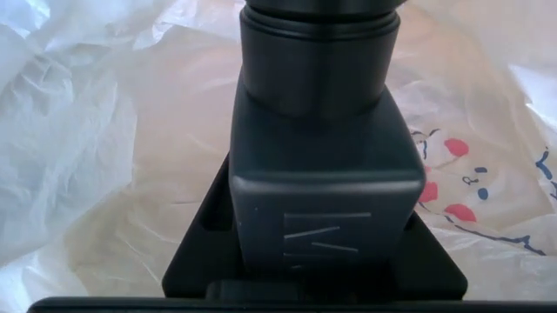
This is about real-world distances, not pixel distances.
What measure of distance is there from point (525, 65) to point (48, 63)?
0.585ft

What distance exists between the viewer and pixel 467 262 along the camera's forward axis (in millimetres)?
138

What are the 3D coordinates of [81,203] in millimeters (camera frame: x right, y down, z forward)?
(-84, 21, 123)

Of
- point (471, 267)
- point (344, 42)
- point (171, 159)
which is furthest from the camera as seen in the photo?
point (171, 159)

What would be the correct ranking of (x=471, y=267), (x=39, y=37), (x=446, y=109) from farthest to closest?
(x=446, y=109) → (x=471, y=267) → (x=39, y=37)

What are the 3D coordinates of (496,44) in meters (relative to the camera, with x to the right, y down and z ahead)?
(0.094, -0.047, 0.119)

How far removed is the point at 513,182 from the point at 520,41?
0.310 feet

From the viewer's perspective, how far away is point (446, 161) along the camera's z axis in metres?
0.187

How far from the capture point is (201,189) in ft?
0.554

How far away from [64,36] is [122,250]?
10.0 cm

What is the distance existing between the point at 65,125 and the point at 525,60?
183 mm

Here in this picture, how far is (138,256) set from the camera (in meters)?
0.141

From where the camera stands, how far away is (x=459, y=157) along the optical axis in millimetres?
188

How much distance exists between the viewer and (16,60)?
80mm

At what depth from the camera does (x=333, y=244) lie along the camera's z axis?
6.3cm

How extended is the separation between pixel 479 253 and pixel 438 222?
2.3 centimetres

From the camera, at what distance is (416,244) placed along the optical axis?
0.075 meters

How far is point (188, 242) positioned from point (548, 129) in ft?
0.546

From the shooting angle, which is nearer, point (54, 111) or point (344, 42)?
point (344, 42)

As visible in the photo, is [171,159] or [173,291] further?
[171,159]

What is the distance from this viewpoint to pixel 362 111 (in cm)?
6.3

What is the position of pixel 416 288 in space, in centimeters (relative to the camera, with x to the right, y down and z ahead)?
(3.2, 3.0, 6.4)

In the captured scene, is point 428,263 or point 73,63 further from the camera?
point 73,63
